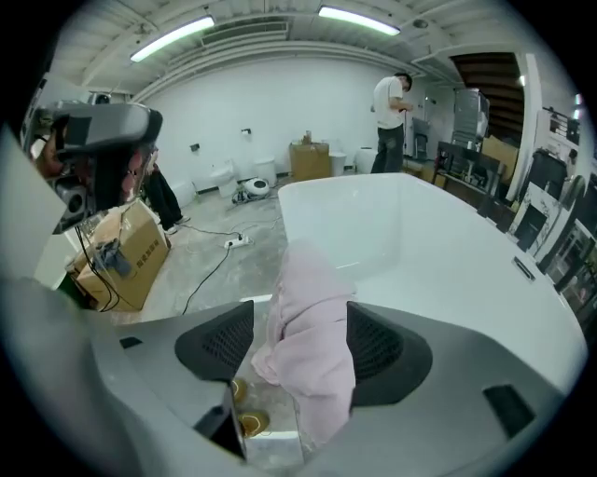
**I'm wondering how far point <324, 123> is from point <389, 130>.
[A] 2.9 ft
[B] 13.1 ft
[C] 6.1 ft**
C

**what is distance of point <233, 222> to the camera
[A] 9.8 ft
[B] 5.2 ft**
B

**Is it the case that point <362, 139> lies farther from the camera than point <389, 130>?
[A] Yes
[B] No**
A

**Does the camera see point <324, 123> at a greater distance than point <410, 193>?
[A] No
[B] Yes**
B

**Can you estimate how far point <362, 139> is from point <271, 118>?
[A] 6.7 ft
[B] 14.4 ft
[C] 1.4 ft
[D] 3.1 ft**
A

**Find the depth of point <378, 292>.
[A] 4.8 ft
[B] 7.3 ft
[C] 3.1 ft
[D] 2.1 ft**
D

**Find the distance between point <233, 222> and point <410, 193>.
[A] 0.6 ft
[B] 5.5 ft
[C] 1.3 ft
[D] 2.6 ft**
B

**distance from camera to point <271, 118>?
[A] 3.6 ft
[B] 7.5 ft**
B

